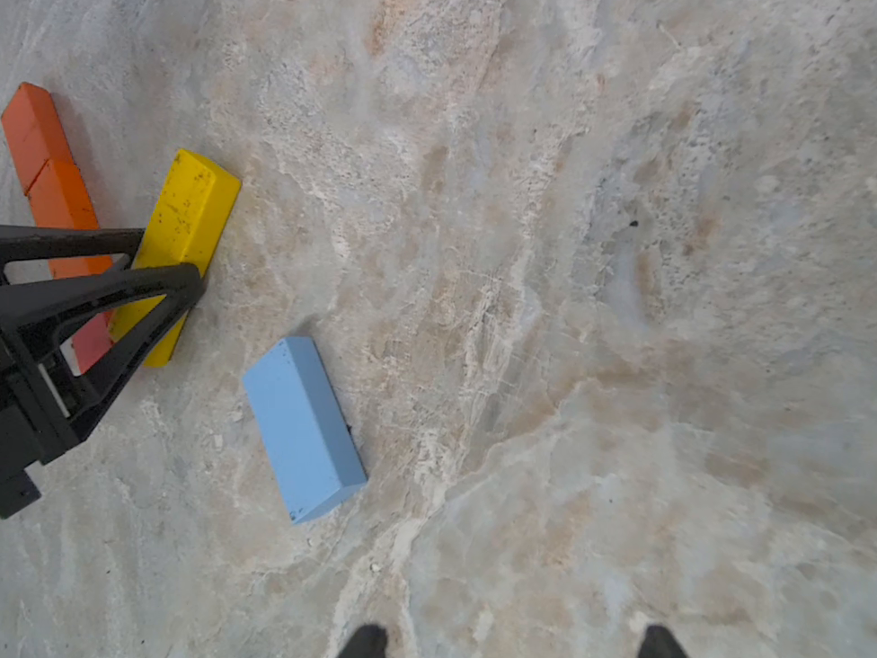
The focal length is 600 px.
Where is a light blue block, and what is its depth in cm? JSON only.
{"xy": [313, 456], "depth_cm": 22.3}
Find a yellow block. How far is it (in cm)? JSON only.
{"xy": [199, 193], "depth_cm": 26.8}
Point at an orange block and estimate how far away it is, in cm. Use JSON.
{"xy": [37, 141], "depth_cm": 33.8}
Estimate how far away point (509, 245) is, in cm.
20.9
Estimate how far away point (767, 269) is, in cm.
17.0
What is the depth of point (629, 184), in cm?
19.1
